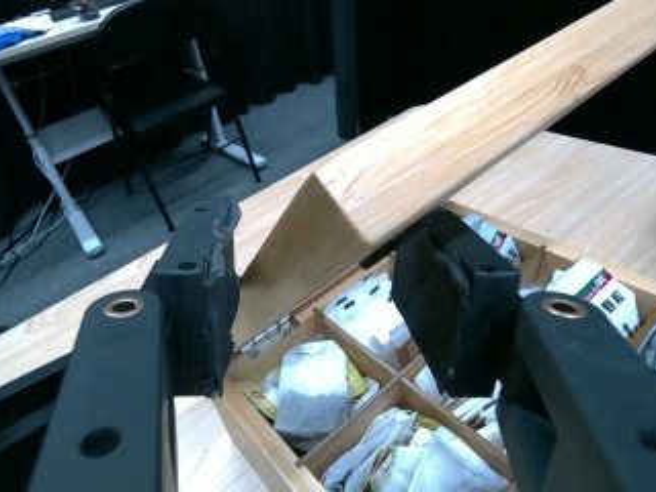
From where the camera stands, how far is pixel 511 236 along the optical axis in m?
0.315

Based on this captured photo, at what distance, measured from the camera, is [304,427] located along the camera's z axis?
0.229 m

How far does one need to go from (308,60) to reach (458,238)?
2.950 metres

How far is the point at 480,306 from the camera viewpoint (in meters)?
0.082

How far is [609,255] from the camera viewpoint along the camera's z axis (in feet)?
1.301

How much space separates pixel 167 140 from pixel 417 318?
2343mm

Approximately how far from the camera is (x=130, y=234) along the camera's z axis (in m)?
1.740

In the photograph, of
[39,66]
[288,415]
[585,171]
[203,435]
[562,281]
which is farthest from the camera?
[39,66]

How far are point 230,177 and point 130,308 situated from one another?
198.1cm

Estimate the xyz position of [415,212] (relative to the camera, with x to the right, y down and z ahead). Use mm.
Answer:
(14, -6, 76)

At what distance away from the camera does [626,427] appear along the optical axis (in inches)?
2.14

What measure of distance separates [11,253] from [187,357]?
2.079 m

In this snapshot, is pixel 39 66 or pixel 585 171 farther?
pixel 39 66

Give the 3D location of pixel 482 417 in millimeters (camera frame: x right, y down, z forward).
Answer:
(73, 82, 220)

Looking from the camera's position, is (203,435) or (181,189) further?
(181,189)

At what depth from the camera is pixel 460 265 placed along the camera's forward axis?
8.5 cm

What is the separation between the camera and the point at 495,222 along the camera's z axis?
326 mm
